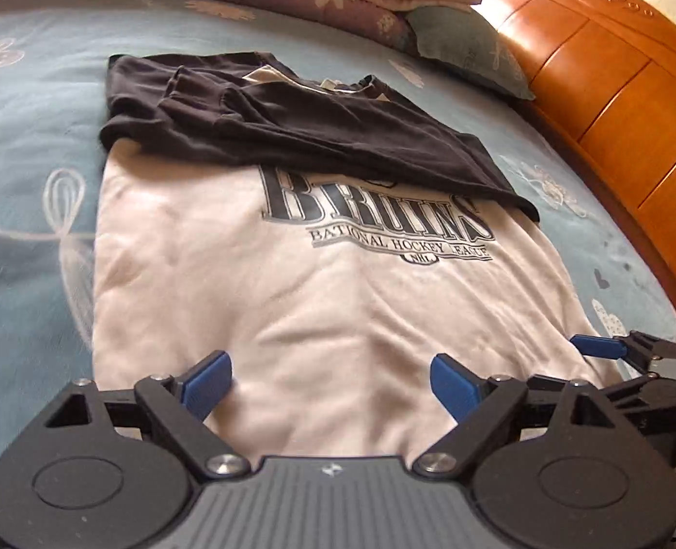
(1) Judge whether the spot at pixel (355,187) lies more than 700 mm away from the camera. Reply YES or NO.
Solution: NO
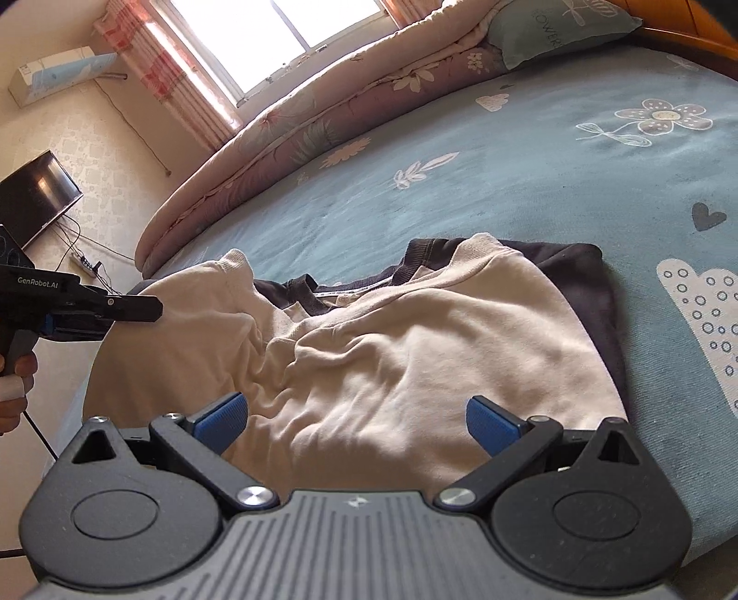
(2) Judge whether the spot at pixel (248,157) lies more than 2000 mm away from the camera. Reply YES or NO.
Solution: NO
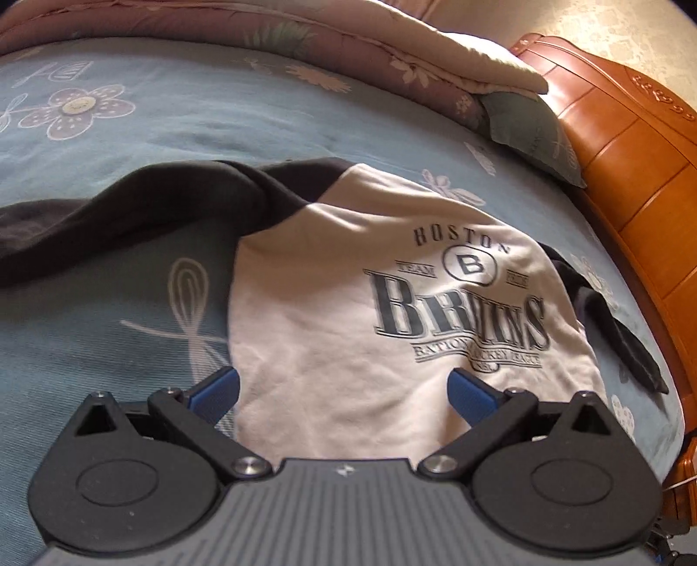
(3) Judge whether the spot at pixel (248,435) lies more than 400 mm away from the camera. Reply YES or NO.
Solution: NO
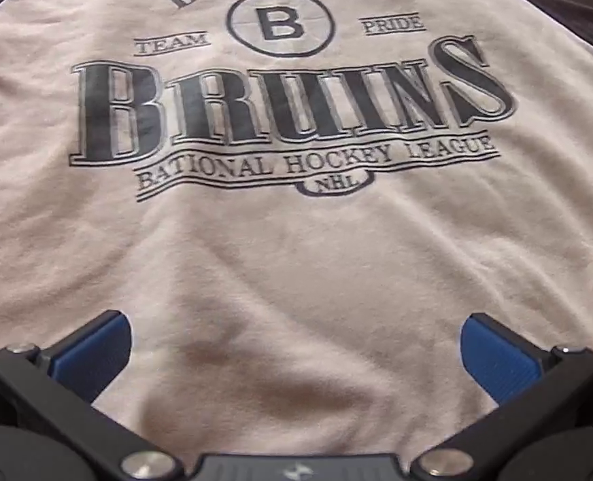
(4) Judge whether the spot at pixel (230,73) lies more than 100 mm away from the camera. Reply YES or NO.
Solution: YES
